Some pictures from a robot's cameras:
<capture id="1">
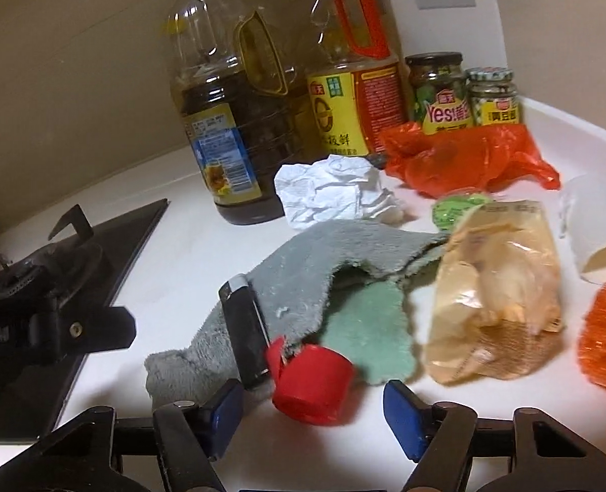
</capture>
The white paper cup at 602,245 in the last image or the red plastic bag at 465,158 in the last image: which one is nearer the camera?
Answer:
the white paper cup
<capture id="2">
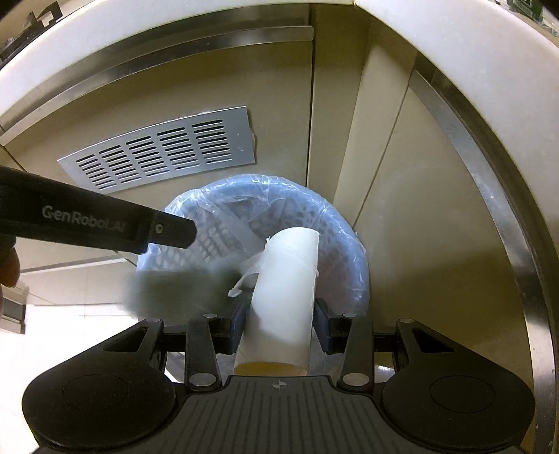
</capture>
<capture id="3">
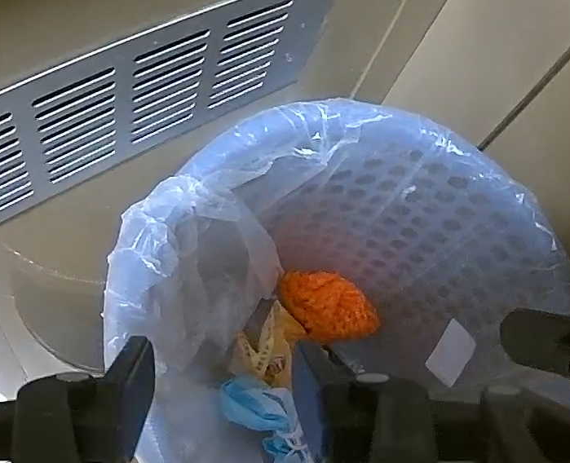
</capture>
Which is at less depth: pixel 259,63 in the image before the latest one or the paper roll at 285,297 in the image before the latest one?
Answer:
the paper roll at 285,297 in the image before the latest one
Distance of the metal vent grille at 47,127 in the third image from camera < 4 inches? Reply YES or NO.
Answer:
NO
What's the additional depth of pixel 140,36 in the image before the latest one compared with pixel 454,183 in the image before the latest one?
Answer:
~1.0 inches
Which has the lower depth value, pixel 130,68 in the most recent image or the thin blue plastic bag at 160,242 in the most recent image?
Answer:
pixel 130,68 in the most recent image
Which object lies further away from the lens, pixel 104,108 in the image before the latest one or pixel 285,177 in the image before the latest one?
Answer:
pixel 285,177 in the image before the latest one
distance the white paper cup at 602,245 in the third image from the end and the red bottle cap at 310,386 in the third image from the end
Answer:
~7.7 inches
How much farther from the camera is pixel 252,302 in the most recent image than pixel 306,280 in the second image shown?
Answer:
10.6 inches
